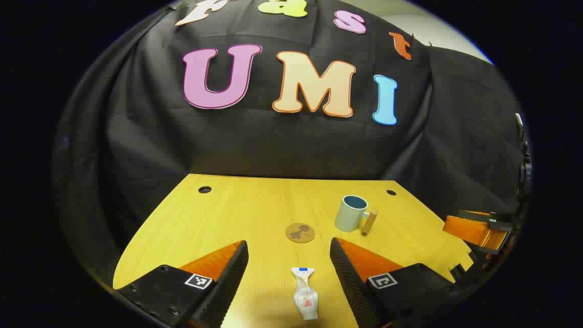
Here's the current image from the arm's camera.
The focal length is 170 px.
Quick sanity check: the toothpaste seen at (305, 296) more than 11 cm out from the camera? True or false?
True.
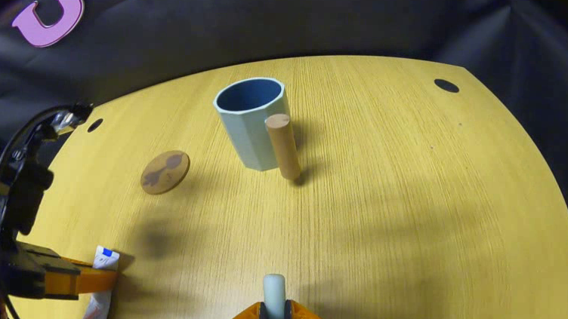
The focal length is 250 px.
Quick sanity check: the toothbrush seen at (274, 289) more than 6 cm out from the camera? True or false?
True.
